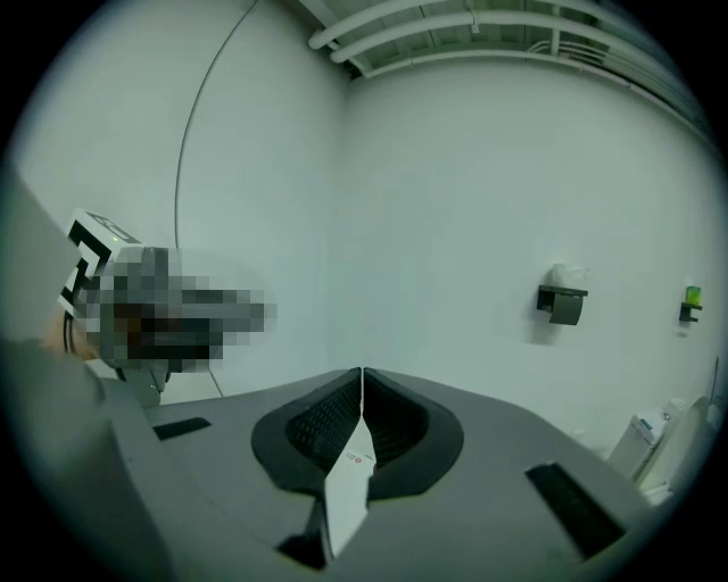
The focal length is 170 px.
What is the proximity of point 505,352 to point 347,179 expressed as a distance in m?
1.19

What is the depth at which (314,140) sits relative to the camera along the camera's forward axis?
74.0 cm

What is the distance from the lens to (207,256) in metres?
0.42

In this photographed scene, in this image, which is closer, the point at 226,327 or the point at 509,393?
the point at 226,327

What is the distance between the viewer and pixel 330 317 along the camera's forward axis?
3.271ft

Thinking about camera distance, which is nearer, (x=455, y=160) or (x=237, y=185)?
(x=237, y=185)

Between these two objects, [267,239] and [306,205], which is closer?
[267,239]

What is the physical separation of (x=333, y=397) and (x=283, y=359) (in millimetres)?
793

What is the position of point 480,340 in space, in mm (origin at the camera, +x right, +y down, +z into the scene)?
(493, 230, 632)

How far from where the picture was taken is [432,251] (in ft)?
2.35

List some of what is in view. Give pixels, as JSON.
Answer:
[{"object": "toilet", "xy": [685, 450]}]

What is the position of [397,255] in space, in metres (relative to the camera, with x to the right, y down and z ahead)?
(0.156, -0.148, 0.794)

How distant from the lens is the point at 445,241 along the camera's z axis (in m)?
0.69

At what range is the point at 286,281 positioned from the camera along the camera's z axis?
0.72 metres

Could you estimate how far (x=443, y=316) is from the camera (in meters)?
0.71

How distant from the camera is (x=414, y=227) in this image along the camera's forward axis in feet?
2.46

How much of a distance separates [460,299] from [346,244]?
633 millimetres

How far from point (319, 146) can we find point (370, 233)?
0.58 m
